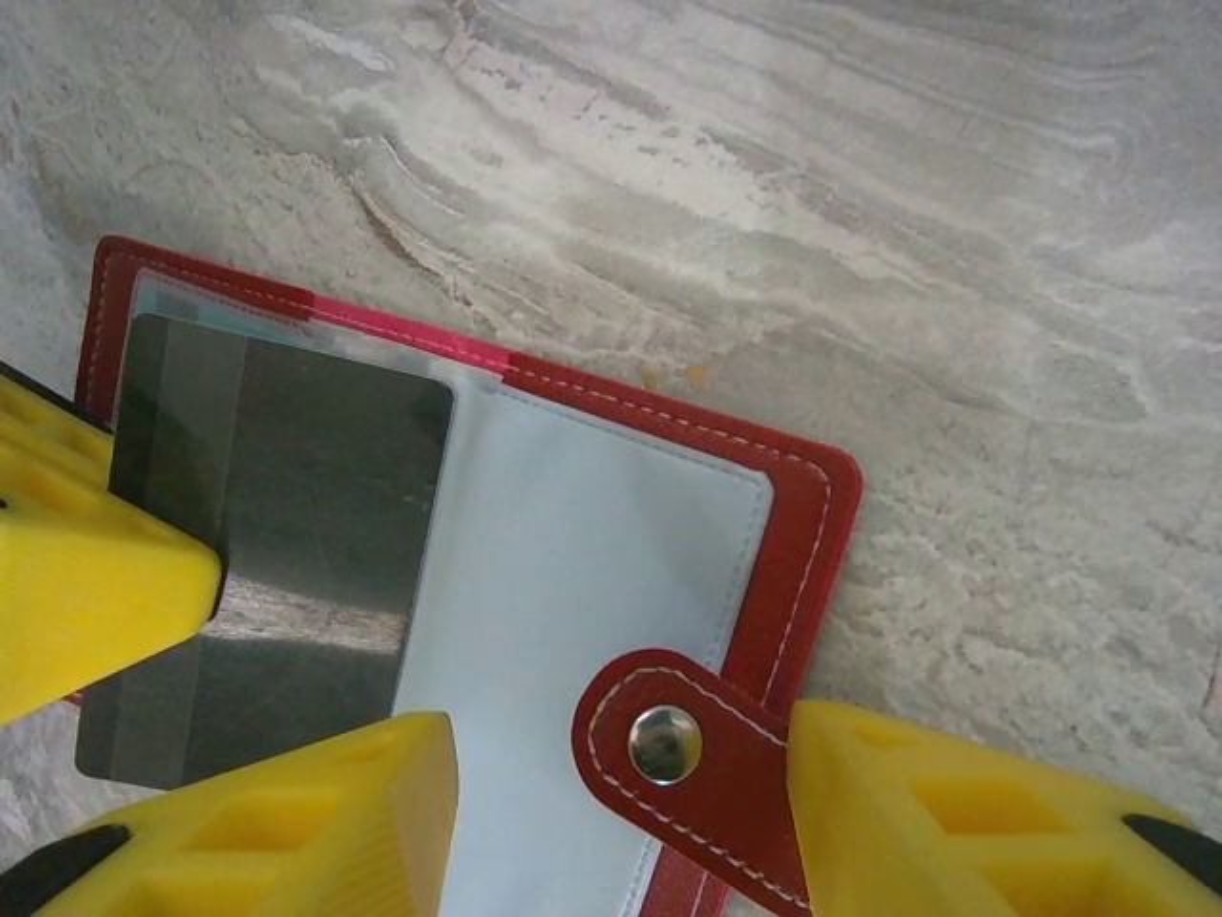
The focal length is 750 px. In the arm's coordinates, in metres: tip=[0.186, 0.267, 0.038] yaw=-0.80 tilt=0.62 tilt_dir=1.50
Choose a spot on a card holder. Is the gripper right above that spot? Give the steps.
Card holder: at (613, 520)
Going straight down, the gripper lands at: (649, 720)
Offset right in the image ≈ -0.011 m
Offset up in the image ≈ 0.026 m
Image right, in the arm's axes = (cos(yaw), sin(yaw)) = (cos(-0.80), sin(-0.80)) = (0.697, -0.717)
Image up, in the arm's axes = (-sin(yaw), cos(yaw)) = (0.717, 0.697)
Move = offset right × image right + offset up × image up = -0.011 × (0.697, -0.717) + 0.026 × (0.717, 0.697) = (0.011, 0.026) m
Goal = tip + move = (0.186, 0.267) + (0.011, 0.026) = (0.197, 0.293) m
Length of the move = √(0.011² + 0.026²) = 0.028 m
Lined up (within 0.02 m)? 0.028 ≥ 0.02, so no
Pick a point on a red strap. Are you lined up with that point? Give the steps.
Red strap: at (722, 816)
Going straight down, the gripper lands at: (649, 720)
Offset right in the image ≈ 0.009 m
Offset up in the image ≈ -0.013 m
Image right, in the arm's axes = (cos(yaw), sin(yaw)) = (cos(-0.80), sin(-0.80)) = (0.697, -0.717)
Image up, in the arm's axes = (-sin(yaw), cos(yaw)) = (0.717, 0.697)
Move = offset right × image right + offset up × image up = 0.009 × (0.697, -0.717) + (-0.013) × (0.717, 0.697) = (-0.003, -0.016) m
Goal = tip + move = (0.186, 0.267) + (-0.003, -0.016) = (0.183, 0.251) m
Length of the move = √((-0.003)² + (-0.016)²) = 0.016 m
Lined up (within 0.02 m)? 0.016 < 0.02, so yes
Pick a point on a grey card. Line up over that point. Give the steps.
Grey card: at (291, 457)
Going straight down, the gripper lands at: (649, 720)
Offset right in the image ≈ -0.064 m
Offset up in the image ≈ 0.037 m
Image right, in the arm's axes = (cos(yaw), sin(yaw)) = (cos(-0.80), sin(-0.80)) = (0.697, -0.717)
Image up, in the arm's axes = (-sin(yaw), cos(yaw)) = (0.717, 0.697)
Move = offset right × image right + offset up × image up = -0.064 × (0.697, -0.717) + 0.037 × (0.717, 0.697) = (-0.018, 0.072) m
Goal = tip + move = (0.186, 0.267) + (-0.018, 0.072) = (0.168, 0.339) m
Length of the move = √((-0.018)² + 0.072²) = 0.074 m
Already lined up (within 0.02 m)? 0.074 ≥ 0.02, so no
